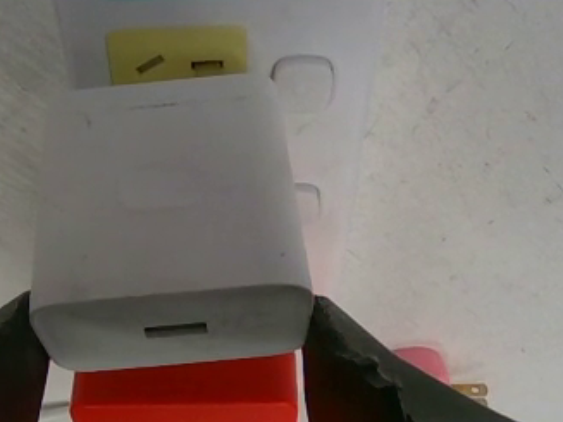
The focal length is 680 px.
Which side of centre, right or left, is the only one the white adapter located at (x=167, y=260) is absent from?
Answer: right
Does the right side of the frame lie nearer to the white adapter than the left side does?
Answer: no
